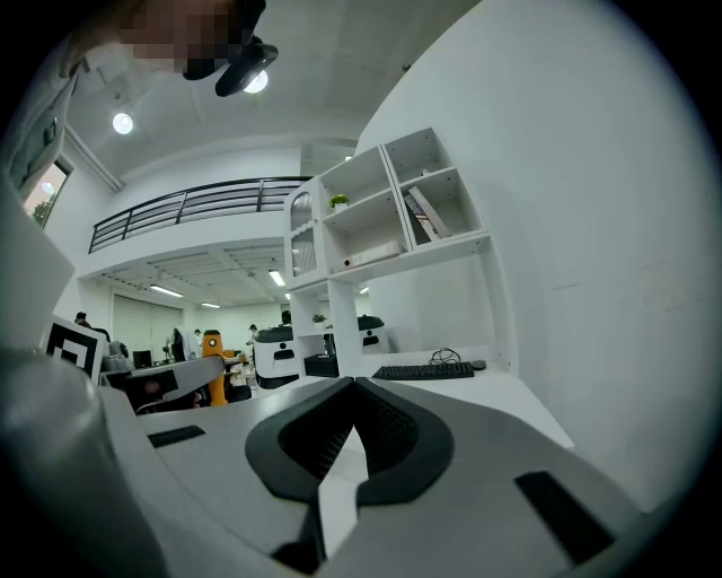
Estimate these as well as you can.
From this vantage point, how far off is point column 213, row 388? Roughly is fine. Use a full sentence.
The estimated depth of point column 213, row 388 from the camera is 14 centimeters.
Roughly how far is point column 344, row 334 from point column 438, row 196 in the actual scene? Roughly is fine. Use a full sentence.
The distance separating point column 344, row 334 and point column 438, row 196 is roughly 74 centimeters.
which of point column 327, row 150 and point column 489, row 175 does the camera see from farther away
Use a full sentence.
Seen from the camera, of point column 327, row 150 and point column 489, row 175 the further one is point column 327, row 150.
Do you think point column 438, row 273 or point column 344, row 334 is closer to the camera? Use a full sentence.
Depth-wise, of point column 438, row 273 and point column 344, row 334, the nearer is point column 344, row 334.
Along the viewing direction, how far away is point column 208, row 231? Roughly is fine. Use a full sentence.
The range from the camera to point column 208, row 231 is 154 centimeters.
